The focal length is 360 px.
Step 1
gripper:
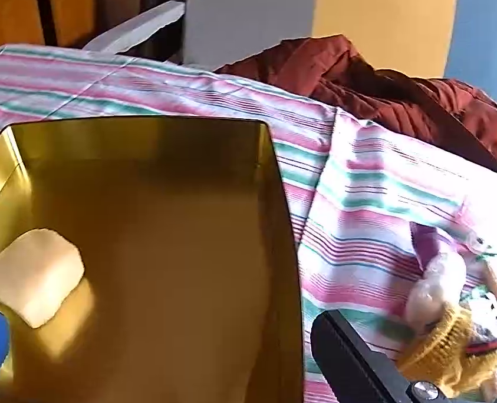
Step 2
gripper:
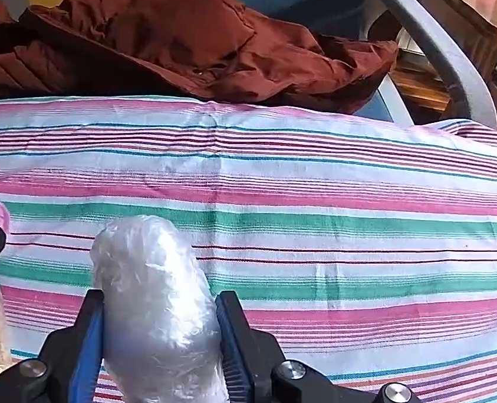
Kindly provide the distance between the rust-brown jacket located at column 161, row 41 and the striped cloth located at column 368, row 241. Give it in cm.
27.5 cm
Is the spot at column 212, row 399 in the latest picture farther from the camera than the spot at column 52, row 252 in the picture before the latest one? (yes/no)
no
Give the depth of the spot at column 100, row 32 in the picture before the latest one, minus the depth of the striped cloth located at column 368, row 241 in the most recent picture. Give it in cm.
103.9 cm
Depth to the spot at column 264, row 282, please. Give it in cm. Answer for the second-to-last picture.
26.5 cm
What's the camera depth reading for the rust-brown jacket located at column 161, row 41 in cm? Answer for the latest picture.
34.1 cm
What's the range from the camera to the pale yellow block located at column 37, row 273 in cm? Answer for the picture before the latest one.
20.2 cm
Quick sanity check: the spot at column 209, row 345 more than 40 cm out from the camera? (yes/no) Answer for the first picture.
no
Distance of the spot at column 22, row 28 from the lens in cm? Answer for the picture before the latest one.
88.3 cm
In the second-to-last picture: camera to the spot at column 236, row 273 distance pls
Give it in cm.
26.9 cm
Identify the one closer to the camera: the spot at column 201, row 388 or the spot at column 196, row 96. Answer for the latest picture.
the spot at column 201, row 388
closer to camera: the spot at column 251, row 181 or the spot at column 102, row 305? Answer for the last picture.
the spot at column 102, row 305
